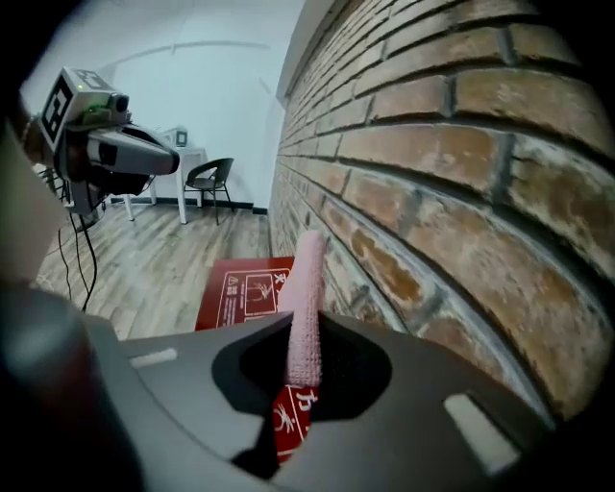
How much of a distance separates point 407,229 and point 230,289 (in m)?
0.266

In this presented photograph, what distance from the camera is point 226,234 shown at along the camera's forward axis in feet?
4.237

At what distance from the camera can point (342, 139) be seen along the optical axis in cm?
22.3

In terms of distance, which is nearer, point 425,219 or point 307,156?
point 425,219

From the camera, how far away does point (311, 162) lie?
36.6 centimetres

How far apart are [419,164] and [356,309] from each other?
17.7cm

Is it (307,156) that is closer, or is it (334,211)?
(334,211)

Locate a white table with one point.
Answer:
(187, 155)

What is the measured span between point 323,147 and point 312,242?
0.919ft

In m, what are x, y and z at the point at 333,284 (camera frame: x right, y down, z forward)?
(0.044, 0.072, 0.232)

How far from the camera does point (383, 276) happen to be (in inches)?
5.46

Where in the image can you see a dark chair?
(211, 177)

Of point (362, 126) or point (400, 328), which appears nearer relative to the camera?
point (400, 328)

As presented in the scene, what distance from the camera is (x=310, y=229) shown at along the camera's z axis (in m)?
0.345

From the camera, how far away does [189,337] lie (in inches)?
1.87

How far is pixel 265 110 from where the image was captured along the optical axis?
129.5 centimetres

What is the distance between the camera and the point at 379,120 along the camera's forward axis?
0.461 ft

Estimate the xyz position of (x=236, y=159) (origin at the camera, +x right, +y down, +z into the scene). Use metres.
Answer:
(-0.857, -0.998, 1.535)

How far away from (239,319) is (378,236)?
0.215m
